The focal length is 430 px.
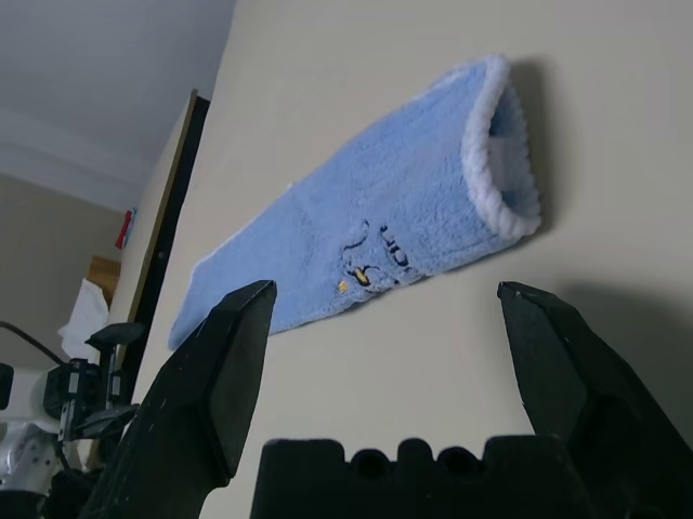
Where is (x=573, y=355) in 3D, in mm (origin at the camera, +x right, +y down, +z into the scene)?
(46, 19, 84)

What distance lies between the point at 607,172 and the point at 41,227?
254.1cm

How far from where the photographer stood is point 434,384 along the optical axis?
0.591 feet

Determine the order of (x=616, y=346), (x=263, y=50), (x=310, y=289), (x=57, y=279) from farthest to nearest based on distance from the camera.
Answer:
(x=57, y=279), (x=263, y=50), (x=310, y=289), (x=616, y=346)

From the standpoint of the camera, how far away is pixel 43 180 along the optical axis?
226.0 centimetres

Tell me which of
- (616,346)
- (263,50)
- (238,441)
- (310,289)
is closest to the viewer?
(238,441)

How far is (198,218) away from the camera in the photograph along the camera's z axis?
2.398 ft

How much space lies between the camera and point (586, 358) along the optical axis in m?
0.08

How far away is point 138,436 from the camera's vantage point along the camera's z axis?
2.75 inches

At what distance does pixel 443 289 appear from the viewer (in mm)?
192

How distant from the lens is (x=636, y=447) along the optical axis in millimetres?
70

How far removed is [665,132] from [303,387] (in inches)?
8.72

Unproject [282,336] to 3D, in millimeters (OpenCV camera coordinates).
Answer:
(-43, 56, 317)

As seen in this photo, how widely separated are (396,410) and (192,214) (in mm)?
695

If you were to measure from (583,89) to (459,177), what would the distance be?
57mm

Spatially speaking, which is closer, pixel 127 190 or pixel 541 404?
pixel 541 404

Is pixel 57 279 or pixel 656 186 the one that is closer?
pixel 656 186

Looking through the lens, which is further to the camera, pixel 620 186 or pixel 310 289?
pixel 310 289

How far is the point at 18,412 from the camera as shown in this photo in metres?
0.41

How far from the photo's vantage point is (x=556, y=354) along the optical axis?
0.296ft

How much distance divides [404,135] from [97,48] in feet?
6.25

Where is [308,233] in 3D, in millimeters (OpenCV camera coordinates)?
(-22, -19, 298)

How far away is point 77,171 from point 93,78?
731mm
